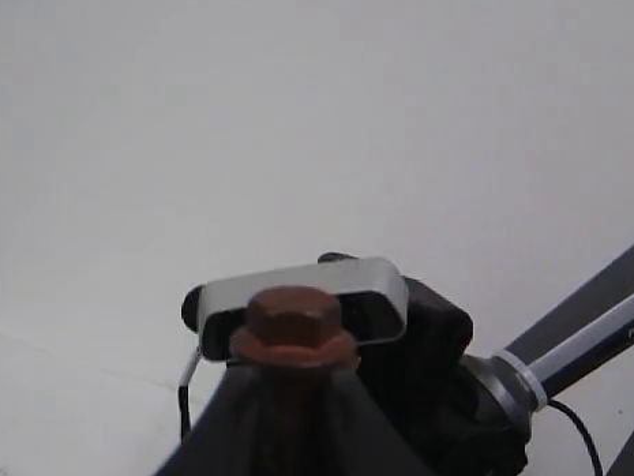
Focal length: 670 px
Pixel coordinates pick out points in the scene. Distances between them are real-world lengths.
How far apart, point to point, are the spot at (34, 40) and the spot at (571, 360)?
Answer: 0.577 m
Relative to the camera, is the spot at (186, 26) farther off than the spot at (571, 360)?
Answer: yes
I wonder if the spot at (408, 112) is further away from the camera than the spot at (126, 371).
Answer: no
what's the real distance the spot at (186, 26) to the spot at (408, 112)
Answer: 0.229 m
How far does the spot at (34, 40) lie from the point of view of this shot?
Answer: 0.662 m
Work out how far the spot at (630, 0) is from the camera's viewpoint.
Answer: 0.599 m
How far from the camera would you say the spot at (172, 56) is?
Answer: 0.654 m
